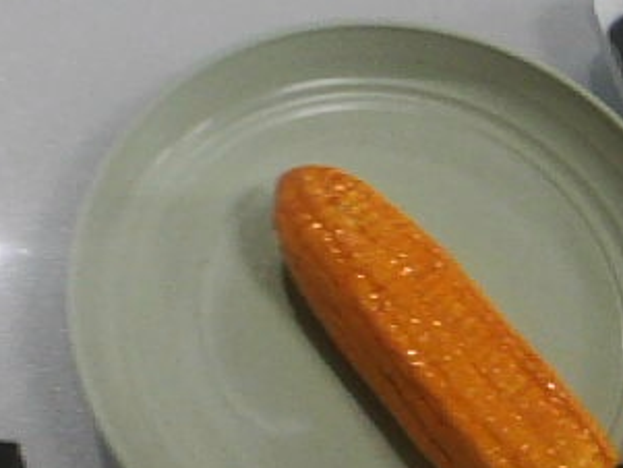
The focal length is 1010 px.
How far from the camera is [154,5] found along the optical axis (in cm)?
37.6

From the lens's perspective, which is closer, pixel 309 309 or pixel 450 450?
pixel 450 450

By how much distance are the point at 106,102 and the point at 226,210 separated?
0.062 meters

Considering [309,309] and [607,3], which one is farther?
[607,3]

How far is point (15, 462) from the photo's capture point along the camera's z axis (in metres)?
0.102

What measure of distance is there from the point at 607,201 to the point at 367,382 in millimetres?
110

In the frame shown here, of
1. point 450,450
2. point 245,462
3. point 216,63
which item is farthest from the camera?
point 216,63

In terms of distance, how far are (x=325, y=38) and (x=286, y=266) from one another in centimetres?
8.1

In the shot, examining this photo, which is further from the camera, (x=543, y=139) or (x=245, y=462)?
(x=543, y=139)

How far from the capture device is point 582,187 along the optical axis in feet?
1.133

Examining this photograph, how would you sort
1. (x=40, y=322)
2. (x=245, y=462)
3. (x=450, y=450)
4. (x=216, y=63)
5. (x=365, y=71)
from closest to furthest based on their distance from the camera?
(x=450, y=450)
(x=245, y=462)
(x=40, y=322)
(x=216, y=63)
(x=365, y=71)

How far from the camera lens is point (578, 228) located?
341 millimetres

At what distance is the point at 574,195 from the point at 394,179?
0.062 meters

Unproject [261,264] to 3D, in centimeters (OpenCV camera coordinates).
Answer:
(-1.6, 1.0, 32.2)

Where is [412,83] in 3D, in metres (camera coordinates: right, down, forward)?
(0.036, -0.052, 0.358)

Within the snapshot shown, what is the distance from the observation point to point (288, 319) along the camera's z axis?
1.028ft

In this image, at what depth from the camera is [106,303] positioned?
29.8cm

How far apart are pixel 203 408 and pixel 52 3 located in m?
0.165

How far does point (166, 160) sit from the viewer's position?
1.069ft

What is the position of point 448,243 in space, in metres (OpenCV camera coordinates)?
(0.045, 0.003, 0.335)

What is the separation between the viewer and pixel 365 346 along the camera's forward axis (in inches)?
11.07

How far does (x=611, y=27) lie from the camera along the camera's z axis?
367 millimetres

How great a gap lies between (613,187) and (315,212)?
0.359 feet
